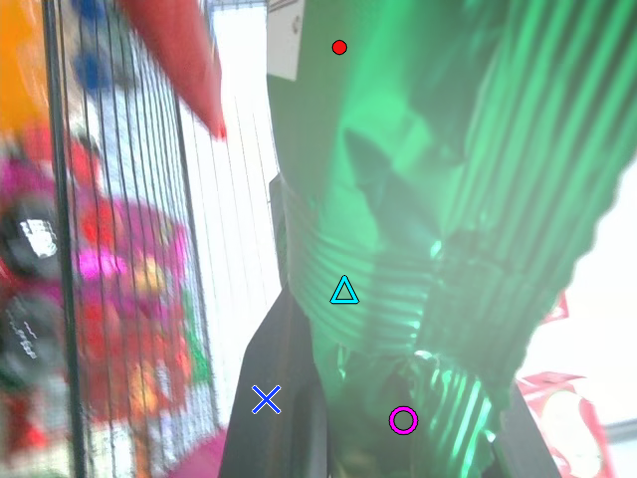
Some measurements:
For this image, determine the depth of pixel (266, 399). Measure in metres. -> I'd say 0.060 m.
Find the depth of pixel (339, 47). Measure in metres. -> Approximately 0.045 m.
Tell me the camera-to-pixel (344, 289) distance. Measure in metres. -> It's roughly 0.056 m from the lens.
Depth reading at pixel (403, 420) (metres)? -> Somewhere near 0.060 m.
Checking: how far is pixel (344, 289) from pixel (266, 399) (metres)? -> Close to 0.021 m.
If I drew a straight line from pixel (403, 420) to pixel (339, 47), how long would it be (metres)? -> That's roughly 0.053 m.
